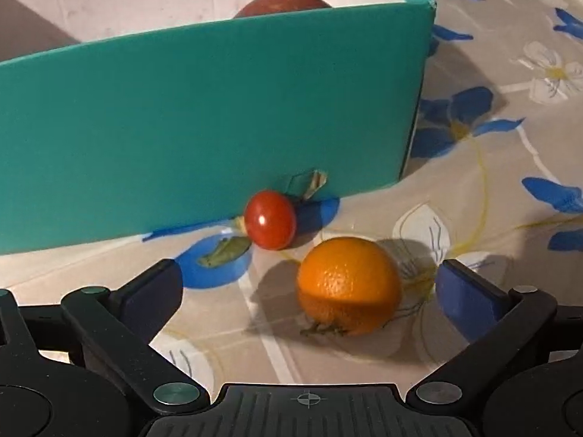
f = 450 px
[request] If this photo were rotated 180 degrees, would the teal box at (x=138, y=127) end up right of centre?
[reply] Yes.
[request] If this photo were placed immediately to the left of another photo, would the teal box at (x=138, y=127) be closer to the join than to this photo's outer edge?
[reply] No.
